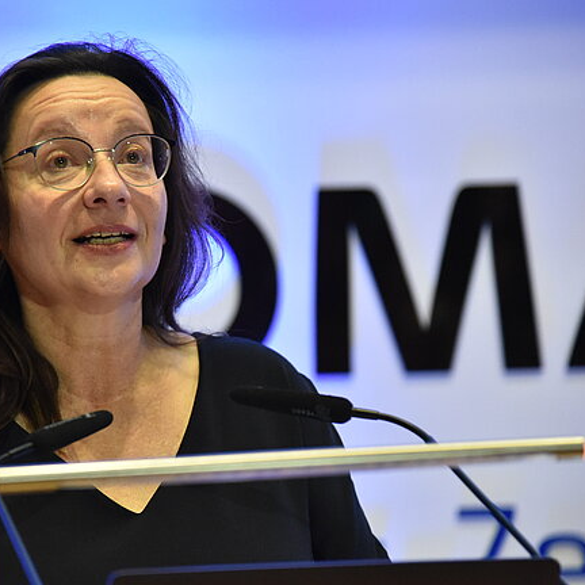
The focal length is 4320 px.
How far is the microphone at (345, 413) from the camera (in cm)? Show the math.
Edges: (231, 391), (541, 556)
Physical size across the view: about 24.8 cm
Size in pixels = sqrt((541 - 231)^2 + (556 - 391)^2) = 351 px
Distance from the camera = focal length * physical size / size in pixels = 4320 * 24.8 / 351 = 305.2 cm
